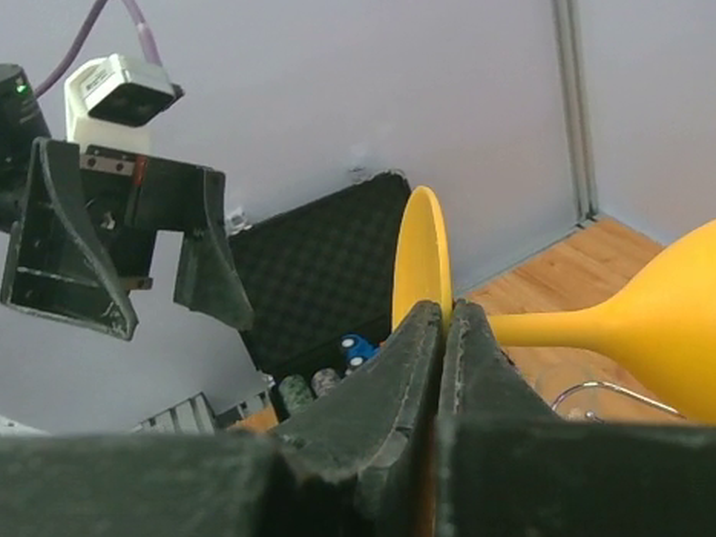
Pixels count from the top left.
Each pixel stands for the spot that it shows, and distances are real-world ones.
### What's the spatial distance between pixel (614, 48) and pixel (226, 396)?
31.3 inches

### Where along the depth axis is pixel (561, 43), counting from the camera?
39.5 inches

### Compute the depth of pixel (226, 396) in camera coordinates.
41.8 inches

